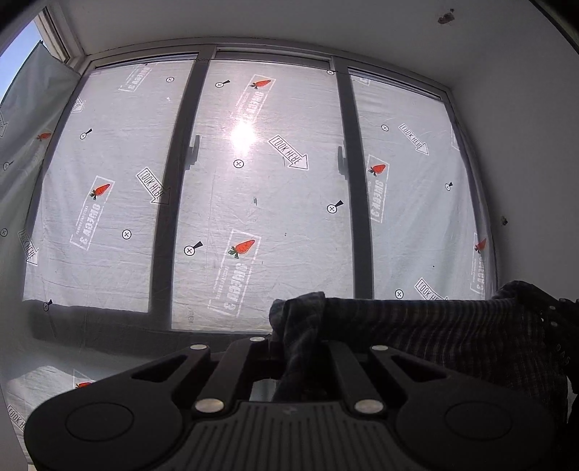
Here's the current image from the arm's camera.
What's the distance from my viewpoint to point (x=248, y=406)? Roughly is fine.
6 cm
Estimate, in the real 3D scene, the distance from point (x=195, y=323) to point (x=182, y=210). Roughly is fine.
31 cm
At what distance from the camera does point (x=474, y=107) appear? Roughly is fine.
86 cm
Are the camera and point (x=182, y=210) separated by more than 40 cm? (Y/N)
Y
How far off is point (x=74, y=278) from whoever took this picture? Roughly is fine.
62 cm
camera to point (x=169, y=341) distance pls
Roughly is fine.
65 cm
